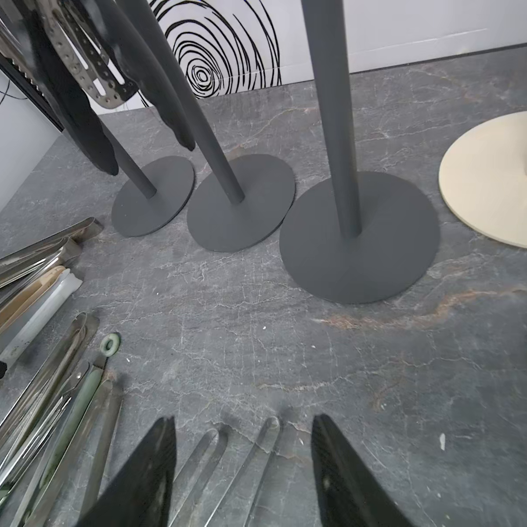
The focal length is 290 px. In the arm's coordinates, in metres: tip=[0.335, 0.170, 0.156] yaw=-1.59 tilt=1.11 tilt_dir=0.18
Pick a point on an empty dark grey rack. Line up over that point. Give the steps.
Empty dark grey rack: at (335, 137)
Spot straight below the gripper: (319, 458)
Gap right in the image ≈ 0.053 m
Gap up in the image ≈ 0.162 m
Image right, in the arm's axes = (cos(yaw), sin(yaw)) = (cos(-1.59), sin(-1.59)) = (-0.019, -1.000)
Image up, in the arm's axes = (-sin(yaw), cos(yaw)) = (1.000, -0.019)
Move = gap right * image right + gap up * image up = 0.053 * (-0.019, -1.000) + 0.162 * (1.000, -0.019) = (0.161, -0.056) m
Target = tip + move = (0.335, 0.170) + (0.161, -0.056) = (0.496, 0.114) m
Distance to move = sqrt(0.161^2 + (-0.056)^2) = 0.170 m
Lined up before the move (within 0.02 m)? 0.170 >= 0.02, so no
